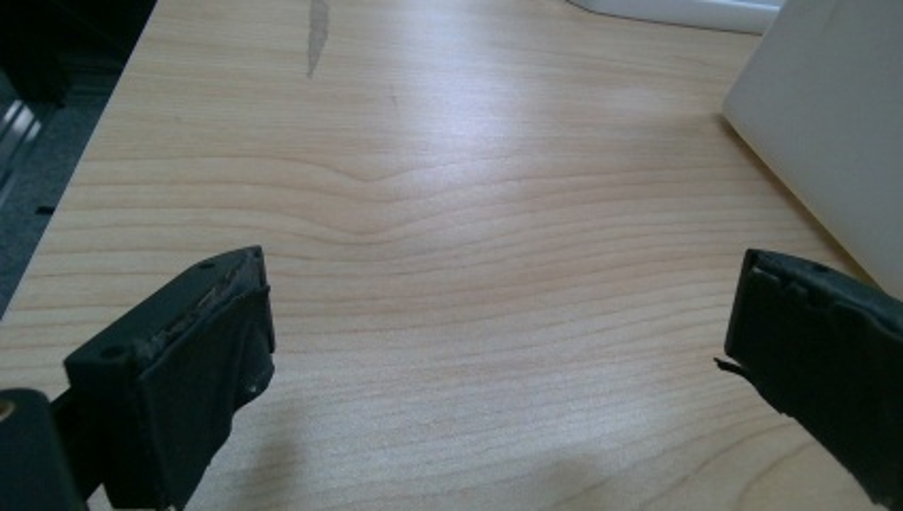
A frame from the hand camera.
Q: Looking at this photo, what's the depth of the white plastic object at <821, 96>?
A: Approximately 17.2 centimetres.
